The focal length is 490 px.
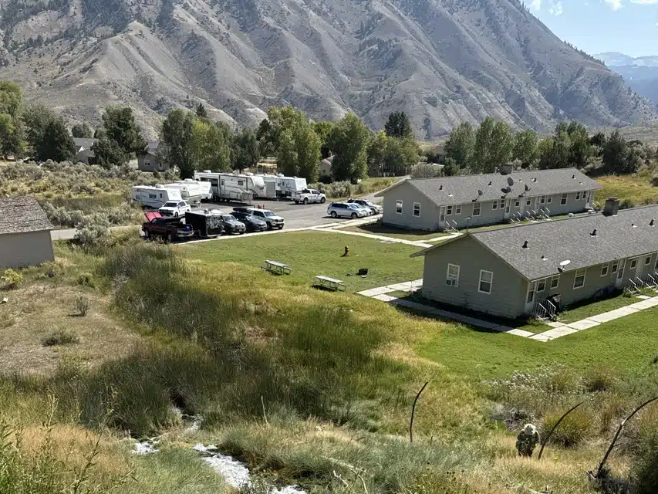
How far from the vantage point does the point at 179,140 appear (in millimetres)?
78582

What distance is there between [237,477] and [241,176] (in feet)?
168

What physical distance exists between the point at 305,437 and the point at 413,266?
78.0 ft

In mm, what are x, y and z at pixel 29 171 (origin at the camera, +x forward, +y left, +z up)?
(62748, 38174, 9601)

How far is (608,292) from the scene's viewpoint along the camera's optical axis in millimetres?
27073

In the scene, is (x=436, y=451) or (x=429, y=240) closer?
(x=436, y=451)

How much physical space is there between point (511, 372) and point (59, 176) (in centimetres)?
6163

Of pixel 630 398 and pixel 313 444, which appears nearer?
pixel 313 444

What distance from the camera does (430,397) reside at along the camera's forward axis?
1294 cm

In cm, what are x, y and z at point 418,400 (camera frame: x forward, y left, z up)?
(1260, -233, -398)

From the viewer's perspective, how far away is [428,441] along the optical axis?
9754mm

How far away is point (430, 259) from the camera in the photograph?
2608 centimetres

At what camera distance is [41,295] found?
2253 cm

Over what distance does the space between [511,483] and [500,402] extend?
22.7ft

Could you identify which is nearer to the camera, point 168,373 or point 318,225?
point 168,373

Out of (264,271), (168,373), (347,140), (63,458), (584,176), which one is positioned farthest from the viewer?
(347,140)

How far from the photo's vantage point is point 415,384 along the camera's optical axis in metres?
13.8

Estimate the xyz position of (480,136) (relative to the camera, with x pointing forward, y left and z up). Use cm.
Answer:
(7278, -2278, 1667)

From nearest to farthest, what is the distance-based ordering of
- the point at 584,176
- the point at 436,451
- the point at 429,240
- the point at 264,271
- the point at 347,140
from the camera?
1. the point at 436,451
2. the point at 264,271
3. the point at 429,240
4. the point at 584,176
5. the point at 347,140

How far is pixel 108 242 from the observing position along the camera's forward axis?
33440mm

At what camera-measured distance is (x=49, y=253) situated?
27797 mm

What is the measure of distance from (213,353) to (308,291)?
994cm

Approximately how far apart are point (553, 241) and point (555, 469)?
1977cm
